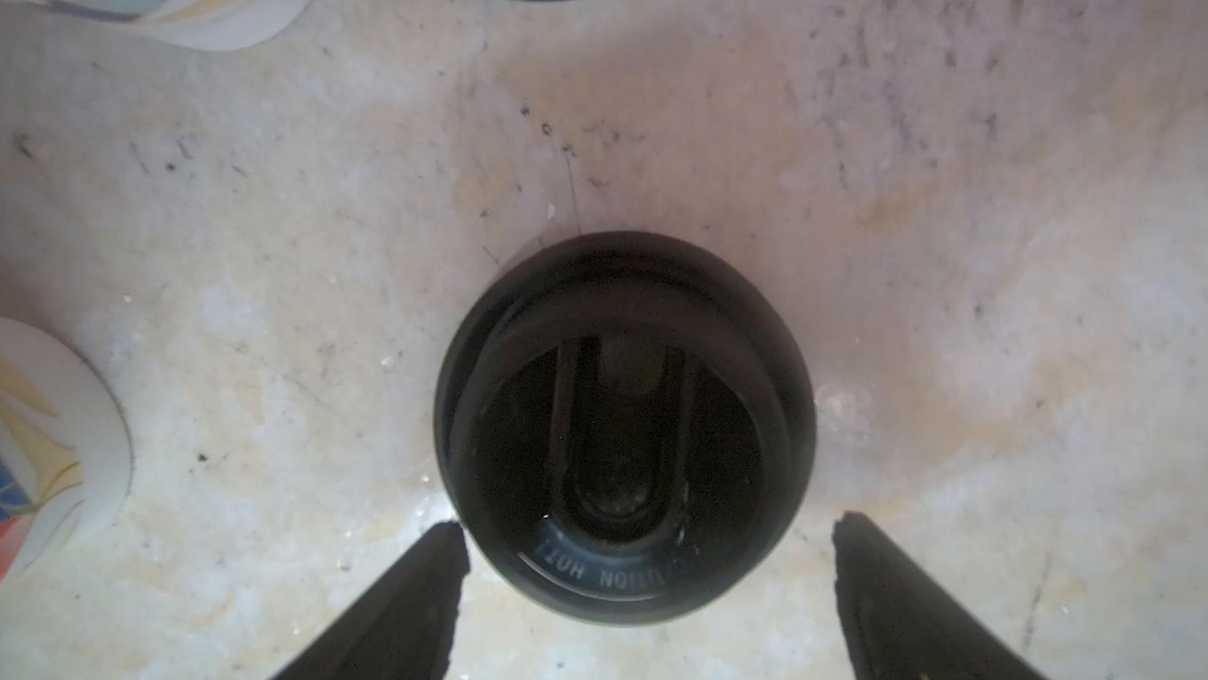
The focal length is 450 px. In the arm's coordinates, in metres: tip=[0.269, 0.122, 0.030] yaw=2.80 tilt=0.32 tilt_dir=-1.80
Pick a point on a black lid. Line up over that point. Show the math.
Black lid: at (623, 427)
Spot straight below the gripper: (649, 533)
Gap right in the picture ≈ -0.006 m
Gap up in the picture ≈ 0.020 m
Picture right, in the arm's axes = (cos(yaw), sin(yaw)) = (cos(2.80), sin(2.80)) = (-0.942, 0.335)
Picture up, in the arm's axes = (-sin(yaw), cos(yaw)) = (-0.335, -0.942)
Move = gap right × picture right + gap up × picture up = -0.006 × (-0.942, 0.335) + 0.020 × (-0.335, -0.942) = (-0.001, -0.021) m
New position = tip + move = (0.269, 0.122) + (-0.001, -0.021) = (0.268, 0.101) m
Distance to move = √((-0.001)² + (-0.021)²) = 0.021 m
Lined up to begin with (within 0.02 m)? 0.021 ≥ 0.02, so no
